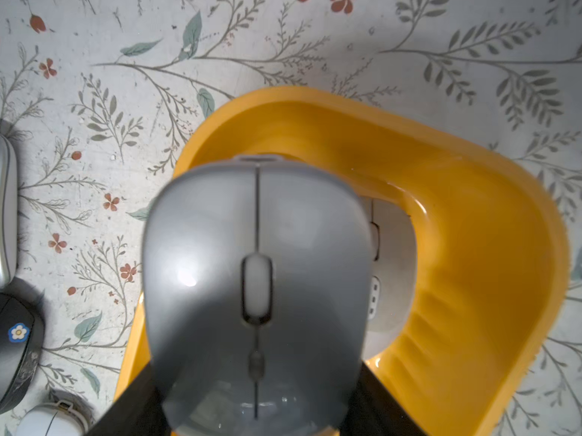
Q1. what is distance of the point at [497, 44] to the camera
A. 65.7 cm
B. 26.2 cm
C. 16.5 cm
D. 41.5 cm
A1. C

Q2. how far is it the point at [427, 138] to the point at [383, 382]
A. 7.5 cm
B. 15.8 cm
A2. B

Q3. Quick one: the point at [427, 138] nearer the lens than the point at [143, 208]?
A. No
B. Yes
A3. B

